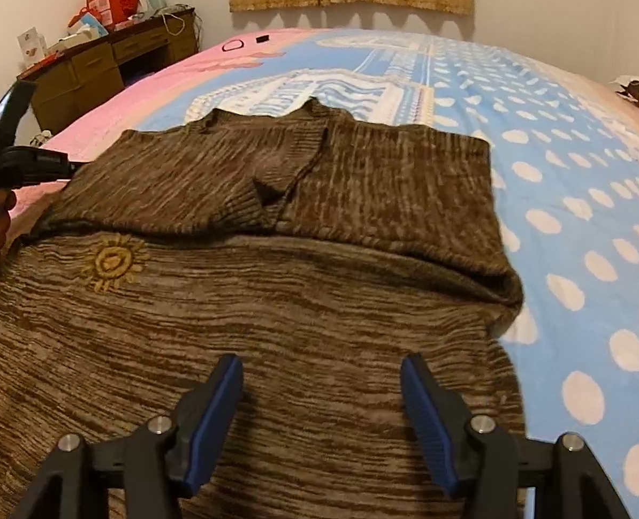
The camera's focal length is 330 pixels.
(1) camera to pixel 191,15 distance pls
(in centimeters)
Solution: roughly 173.5 centimetres
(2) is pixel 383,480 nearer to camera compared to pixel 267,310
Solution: yes
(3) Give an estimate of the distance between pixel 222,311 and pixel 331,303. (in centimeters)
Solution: roughly 5.6 centimetres
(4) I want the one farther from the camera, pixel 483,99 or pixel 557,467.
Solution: pixel 483,99
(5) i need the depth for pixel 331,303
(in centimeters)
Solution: roughly 16.3 centimetres
